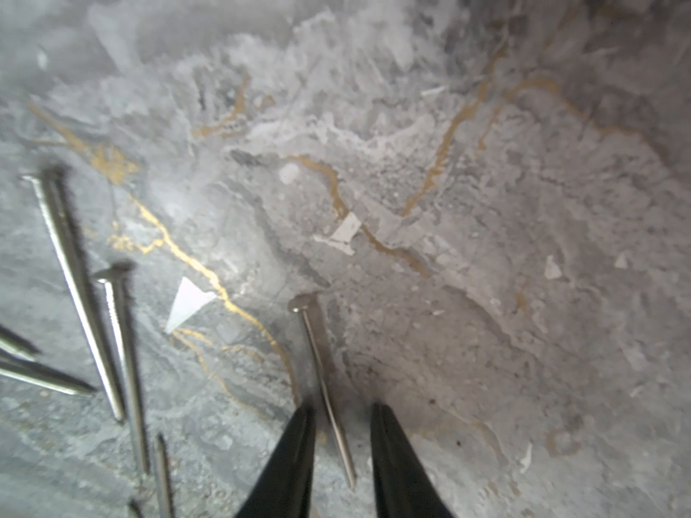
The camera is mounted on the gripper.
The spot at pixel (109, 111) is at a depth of 7 centimetres.
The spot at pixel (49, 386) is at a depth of 9 centimetres.
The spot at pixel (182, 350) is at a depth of 9 centimetres.
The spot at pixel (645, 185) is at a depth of 7 centimetres.
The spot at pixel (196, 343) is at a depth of 9 centimetres.
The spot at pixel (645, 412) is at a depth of 10 centimetres.
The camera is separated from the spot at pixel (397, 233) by 8 centimetres.
